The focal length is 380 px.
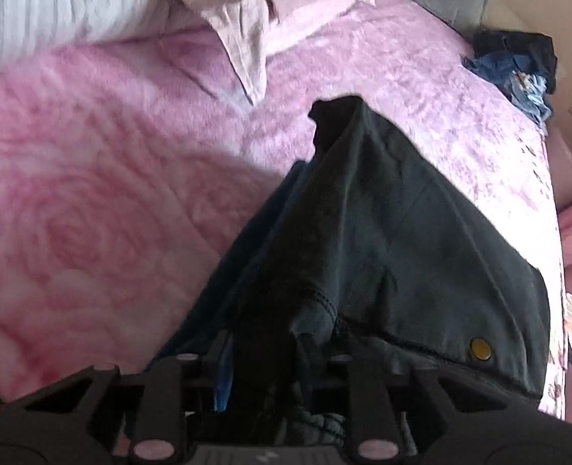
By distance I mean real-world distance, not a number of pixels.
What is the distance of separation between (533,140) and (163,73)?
119.0 cm

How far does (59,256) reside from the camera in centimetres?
21.7

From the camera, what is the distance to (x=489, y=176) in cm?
68.9

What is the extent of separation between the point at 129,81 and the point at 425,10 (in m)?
1.403

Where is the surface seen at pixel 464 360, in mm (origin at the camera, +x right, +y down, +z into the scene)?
(101, 70, 192)

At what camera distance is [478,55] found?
4.236 ft

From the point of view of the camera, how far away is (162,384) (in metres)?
0.082

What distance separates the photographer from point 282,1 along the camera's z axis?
35.8cm

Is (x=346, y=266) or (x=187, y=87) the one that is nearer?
(x=346, y=266)

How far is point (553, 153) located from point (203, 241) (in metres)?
1.785

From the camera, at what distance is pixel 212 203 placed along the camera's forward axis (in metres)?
0.310

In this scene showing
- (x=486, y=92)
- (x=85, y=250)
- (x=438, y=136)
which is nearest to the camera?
(x=85, y=250)

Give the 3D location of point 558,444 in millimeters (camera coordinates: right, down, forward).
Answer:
(53, 39, 51)

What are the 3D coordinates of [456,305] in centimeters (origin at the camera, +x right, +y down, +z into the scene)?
(10.3, 4.3, 21.4)

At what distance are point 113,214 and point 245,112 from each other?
208mm

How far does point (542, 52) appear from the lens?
4.241ft

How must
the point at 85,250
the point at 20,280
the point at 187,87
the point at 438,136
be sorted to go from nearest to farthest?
the point at 20,280 → the point at 85,250 → the point at 187,87 → the point at 438,136

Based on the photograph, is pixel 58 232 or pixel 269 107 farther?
pixel 269 107

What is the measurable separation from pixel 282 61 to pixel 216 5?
0.711ft

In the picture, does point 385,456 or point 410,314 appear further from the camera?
point 410,314

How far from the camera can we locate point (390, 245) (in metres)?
0.221

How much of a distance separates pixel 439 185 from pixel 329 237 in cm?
11.6

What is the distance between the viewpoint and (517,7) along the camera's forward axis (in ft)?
4.836
